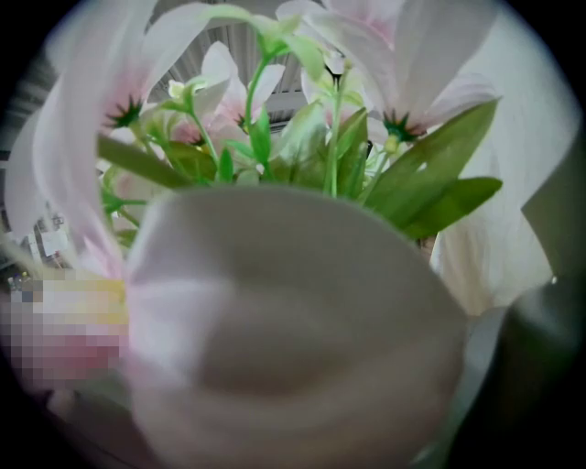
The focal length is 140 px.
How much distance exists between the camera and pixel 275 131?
2.823 m

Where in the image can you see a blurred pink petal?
(294, 339)
